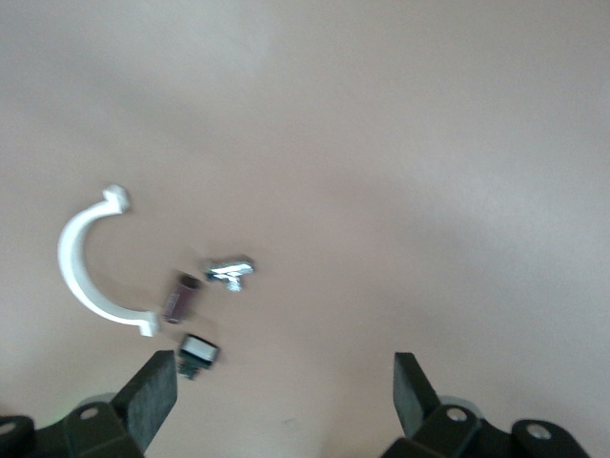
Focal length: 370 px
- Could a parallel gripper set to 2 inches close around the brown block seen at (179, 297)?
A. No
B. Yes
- B
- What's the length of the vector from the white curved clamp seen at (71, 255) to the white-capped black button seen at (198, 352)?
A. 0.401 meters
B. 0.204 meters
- B
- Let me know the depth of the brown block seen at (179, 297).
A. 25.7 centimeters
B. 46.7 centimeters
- B
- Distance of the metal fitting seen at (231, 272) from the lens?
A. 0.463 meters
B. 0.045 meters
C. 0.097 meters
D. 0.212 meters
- A
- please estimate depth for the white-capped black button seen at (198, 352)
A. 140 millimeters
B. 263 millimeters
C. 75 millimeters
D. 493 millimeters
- D
